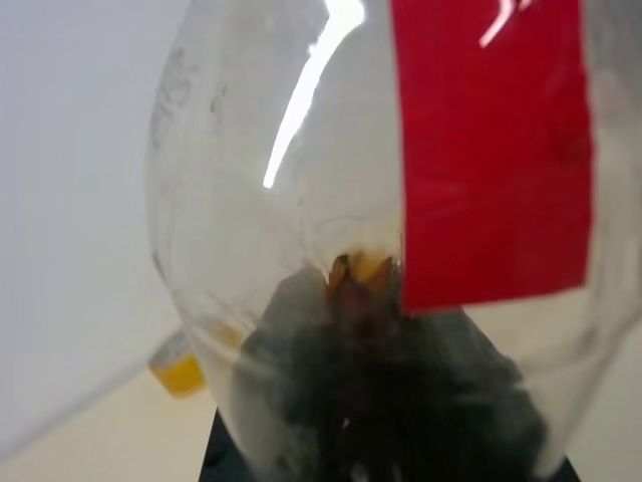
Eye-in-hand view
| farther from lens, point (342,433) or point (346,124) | point (346,124) |
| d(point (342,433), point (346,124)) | 0.18 m |
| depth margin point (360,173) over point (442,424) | 0.16 m |
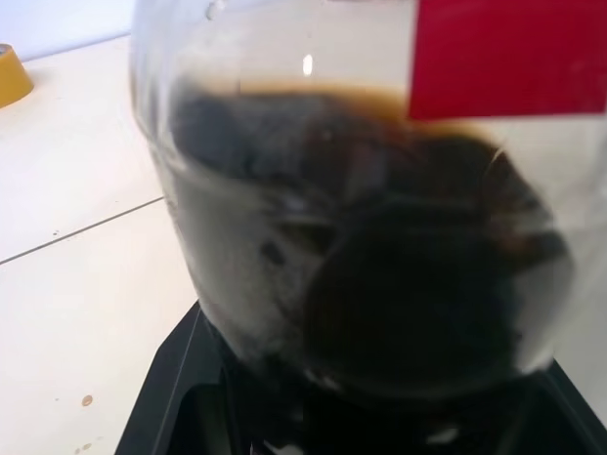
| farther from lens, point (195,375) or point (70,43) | point (70,43) |
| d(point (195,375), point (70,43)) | 0.60 m |
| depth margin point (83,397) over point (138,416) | 0.09 m |
